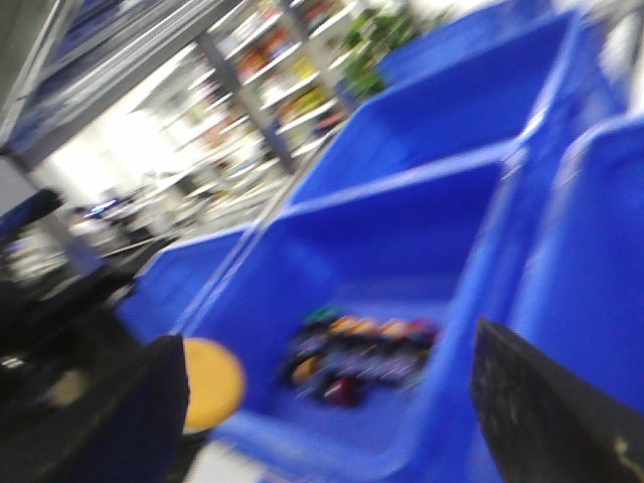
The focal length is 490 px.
Prompt: would 0.03 m of forward travel leave the gripper short of the yellow button
Response: Yes.

Prompt: in my own camera frame should I move up or down so I'm pointing straight at the yellow button
Response: Down.

Prompt: how much to nudge the hand left or right for the yellow button
Use m. A rough figure will do.
Response: Left 0.04 m.

